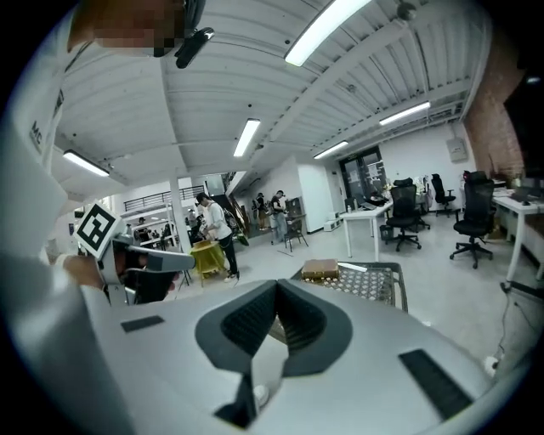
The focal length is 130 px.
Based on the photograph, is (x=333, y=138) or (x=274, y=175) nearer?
(x=333, y=138)

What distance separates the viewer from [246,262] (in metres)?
2.831

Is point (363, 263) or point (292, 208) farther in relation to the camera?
point (292, 208)

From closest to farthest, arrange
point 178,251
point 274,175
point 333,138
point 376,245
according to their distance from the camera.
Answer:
point 376,245, point 178,251, point 333,138, point 274,175

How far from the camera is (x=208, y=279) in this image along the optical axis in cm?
218.1

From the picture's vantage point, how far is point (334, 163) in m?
5.008

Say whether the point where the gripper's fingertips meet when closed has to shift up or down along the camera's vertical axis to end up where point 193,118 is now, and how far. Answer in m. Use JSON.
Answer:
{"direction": "up", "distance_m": 1.663}

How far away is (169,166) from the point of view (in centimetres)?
279.1

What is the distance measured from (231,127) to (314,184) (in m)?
3.113

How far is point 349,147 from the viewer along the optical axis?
3968 millimetres

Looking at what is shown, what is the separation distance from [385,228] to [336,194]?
3.022m

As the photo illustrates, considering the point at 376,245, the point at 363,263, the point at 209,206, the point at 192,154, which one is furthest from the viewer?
the point at 192,154

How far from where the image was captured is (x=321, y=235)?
3.625m

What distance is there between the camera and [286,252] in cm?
296.2

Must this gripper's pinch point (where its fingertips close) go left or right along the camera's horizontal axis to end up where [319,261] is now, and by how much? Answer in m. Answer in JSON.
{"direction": "right", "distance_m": 0.287}

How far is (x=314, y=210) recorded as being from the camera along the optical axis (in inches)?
162.24

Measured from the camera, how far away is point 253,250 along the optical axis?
142.97 inches

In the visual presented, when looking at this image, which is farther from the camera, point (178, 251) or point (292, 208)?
point (292, 208)

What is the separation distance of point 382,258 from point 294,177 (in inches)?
130.93

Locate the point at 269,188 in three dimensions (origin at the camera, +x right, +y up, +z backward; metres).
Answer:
(-0.338, 1.187, -5.392)

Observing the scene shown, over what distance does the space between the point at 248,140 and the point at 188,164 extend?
7.188 ft

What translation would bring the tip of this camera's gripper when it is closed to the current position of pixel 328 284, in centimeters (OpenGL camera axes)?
(28.8, -32.0, -51.6)

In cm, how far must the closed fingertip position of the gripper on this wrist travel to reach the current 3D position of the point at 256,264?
273.8

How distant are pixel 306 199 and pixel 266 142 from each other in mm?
2078

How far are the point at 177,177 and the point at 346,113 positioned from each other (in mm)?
4623

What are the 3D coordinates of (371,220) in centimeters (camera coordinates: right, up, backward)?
(209.0, -10.3, -247.5)

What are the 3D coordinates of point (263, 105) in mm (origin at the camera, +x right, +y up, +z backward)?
(-234, 1859, -1760)
